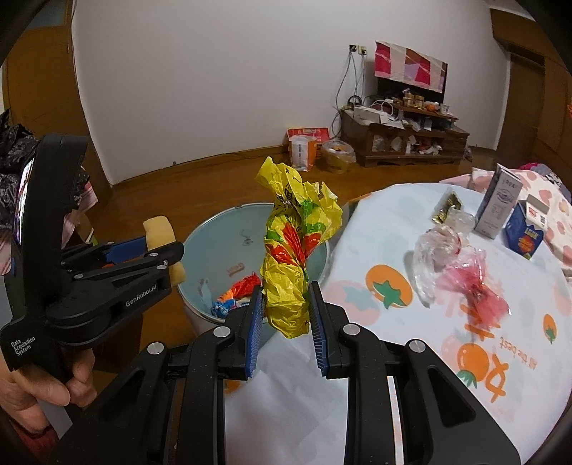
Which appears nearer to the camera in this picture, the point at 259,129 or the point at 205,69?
the point at 205,69

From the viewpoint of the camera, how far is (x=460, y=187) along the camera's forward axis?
0.38m

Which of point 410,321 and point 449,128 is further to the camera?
point 449,128

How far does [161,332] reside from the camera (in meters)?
0.79

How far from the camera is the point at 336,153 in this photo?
1528 millimetres

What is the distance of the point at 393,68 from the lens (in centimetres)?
136.1

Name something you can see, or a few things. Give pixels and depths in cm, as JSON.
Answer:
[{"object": "crumpled yellow wrapper", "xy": [293, 250], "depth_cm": 12.6}, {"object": "desk", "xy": [434, 334], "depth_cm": 18.3}]

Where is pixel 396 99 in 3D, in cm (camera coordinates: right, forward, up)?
(100.8, 149.6, 119.8)

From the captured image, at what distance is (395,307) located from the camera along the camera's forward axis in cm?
21.1

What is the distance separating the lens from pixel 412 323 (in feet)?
0.64

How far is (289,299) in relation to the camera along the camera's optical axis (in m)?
0.11

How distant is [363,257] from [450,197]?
0.25 meters

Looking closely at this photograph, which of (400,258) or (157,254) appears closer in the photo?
(157,254)

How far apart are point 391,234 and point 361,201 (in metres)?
0.09

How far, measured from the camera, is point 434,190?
36.4cm

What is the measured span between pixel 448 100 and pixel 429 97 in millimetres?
548

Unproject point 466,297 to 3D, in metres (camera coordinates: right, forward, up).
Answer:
(0.241, 0.207, -0.082)

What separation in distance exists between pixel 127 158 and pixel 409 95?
8.757 ft
